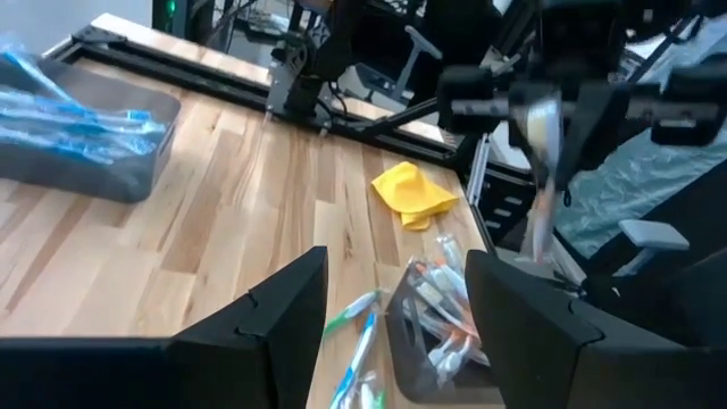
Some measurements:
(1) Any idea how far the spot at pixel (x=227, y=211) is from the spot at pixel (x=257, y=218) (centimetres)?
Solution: I get 3.9 cm.
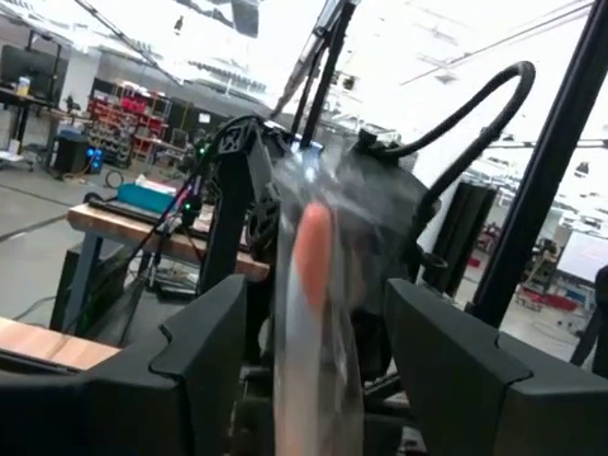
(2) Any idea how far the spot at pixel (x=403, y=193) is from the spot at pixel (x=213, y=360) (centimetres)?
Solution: I get 18.8 cm.
